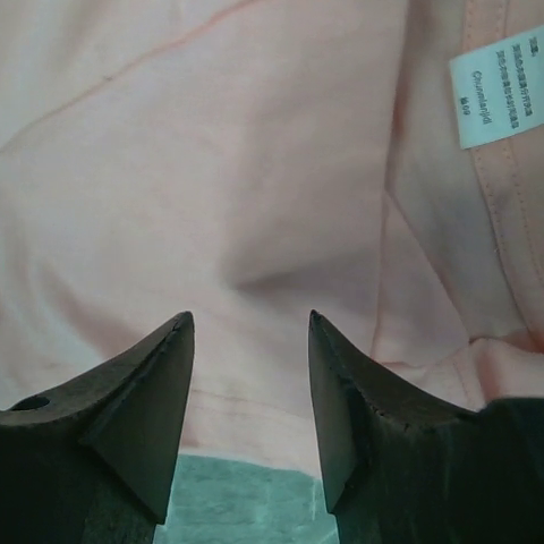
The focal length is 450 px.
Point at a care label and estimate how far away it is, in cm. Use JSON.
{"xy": [517, 84], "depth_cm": 12.3}
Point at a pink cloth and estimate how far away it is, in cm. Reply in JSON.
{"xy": [121, 164], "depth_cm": 17.2}
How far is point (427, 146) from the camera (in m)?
0.140
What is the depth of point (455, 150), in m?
0.138
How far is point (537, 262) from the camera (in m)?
0.143
